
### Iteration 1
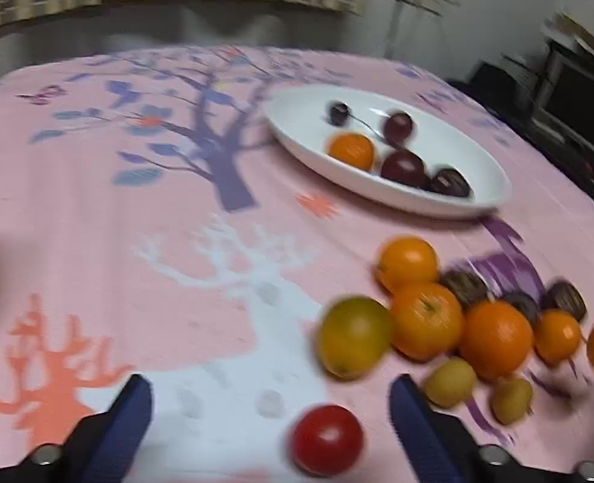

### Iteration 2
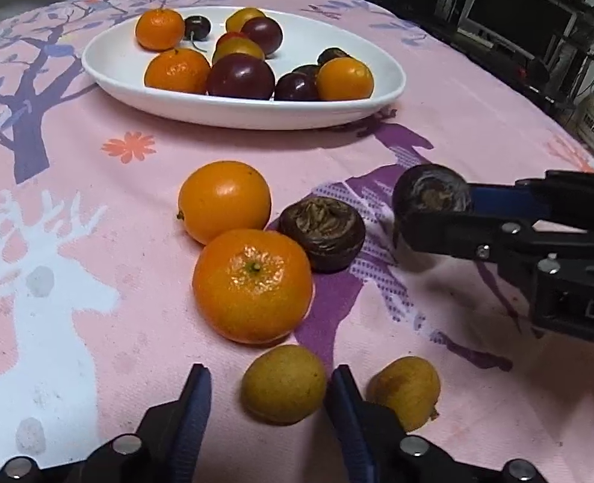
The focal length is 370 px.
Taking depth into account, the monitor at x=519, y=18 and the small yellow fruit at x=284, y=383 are 1628 millimetres apart.
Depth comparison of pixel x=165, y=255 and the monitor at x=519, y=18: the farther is the monitor at x=519, y=18.
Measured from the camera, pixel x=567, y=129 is 1047 millimetres away.
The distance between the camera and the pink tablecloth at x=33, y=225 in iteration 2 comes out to 147 millimetres.
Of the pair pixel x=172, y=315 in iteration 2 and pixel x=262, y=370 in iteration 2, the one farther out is pixel x=172, y=315 in iteration 2.
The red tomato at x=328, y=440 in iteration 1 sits 125 millimetres from the camera.
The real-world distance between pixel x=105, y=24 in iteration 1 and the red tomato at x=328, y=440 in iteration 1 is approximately 1143 millimetres.
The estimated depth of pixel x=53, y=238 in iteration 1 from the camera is 200 millimetres.
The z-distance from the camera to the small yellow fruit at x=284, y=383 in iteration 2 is 106 millimetres.
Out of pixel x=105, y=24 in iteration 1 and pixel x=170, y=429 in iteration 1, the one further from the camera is pixel x=105, y=24 in iteration 1.
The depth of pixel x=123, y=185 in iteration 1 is 256 millimetres.
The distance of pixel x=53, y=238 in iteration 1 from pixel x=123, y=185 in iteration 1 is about 73 millimetres.
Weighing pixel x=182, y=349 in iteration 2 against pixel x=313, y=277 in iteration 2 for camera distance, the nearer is pixel x=182, y=349 in iteration 2.
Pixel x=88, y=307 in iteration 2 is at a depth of 128 millimetres.
